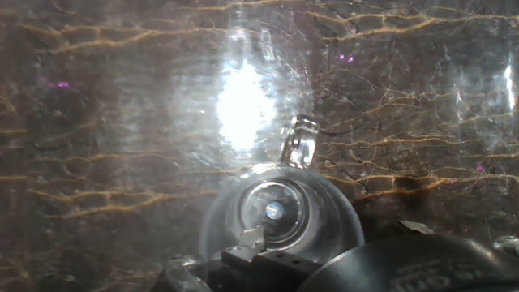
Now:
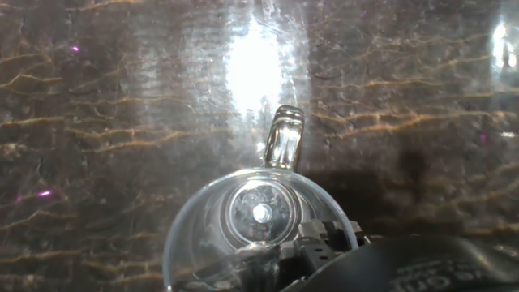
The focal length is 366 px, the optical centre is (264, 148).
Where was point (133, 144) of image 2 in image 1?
[108, 209]
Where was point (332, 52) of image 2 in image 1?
[340, 105]
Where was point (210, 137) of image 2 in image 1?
[199, 201]
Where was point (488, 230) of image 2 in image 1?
out of view
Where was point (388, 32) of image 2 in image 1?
[401, 85]
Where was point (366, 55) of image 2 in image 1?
[377, 109]
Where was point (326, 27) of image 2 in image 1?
[332, 77]
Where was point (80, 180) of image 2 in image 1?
[42, 251]
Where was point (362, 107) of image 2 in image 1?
[374, 167]
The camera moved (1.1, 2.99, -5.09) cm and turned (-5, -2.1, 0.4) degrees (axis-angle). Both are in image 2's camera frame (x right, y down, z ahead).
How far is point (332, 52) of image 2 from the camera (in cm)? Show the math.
Match in image 1: (340, 105)
Lens distortion: small
Corrected for the turn = (340, 105) rotated by (5, 2.1, -0.4) degrees = (355, 71)
Disparity in x = 355 - 332 = 23 px
Pixels from centre = 355 - 264 = 91 px
Depth = (focal length * move right - pixels from centre * move ahead) / disparity = (366 * 1.1 - 91 * (-5.09)) / 23 = (402.6 - (-463.19)) / 23 = 865.79 / 23 = 37.6 cm
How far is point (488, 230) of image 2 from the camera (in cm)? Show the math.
Match in image 1: out of view, so can't triangulate
Depth by eye ~ 39.5 cm
